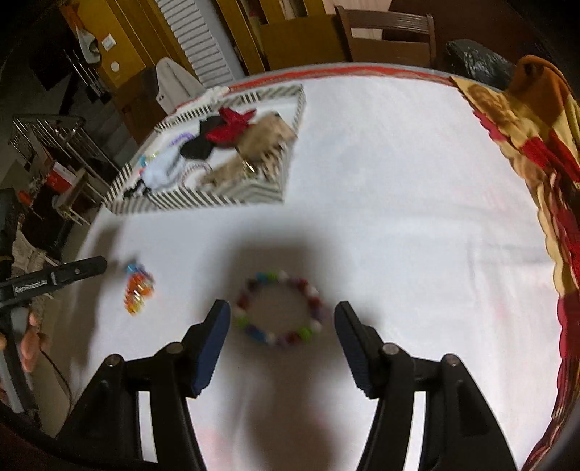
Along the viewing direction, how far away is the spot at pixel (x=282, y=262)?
194mm
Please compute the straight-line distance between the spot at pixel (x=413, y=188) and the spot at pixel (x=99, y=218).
543mm
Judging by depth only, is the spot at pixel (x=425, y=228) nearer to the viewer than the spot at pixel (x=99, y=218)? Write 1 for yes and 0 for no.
1
